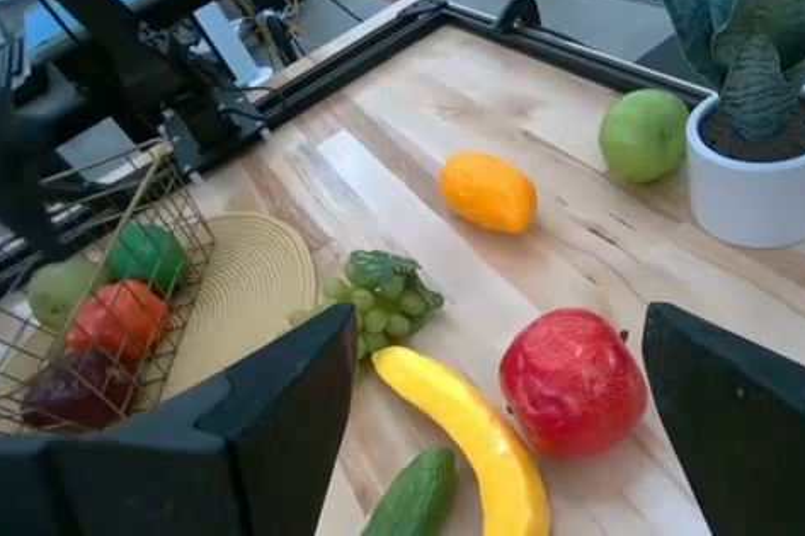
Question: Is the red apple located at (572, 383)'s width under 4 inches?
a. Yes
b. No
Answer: a

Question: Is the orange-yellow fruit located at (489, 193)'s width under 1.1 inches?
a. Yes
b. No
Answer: b

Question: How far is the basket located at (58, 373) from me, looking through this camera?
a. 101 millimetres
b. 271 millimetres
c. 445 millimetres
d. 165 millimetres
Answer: c

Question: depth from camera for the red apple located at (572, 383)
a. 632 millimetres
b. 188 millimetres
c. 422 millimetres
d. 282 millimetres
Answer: d

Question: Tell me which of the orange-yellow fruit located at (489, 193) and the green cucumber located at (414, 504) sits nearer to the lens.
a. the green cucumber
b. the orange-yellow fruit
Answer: a

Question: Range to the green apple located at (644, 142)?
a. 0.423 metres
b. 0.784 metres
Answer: a

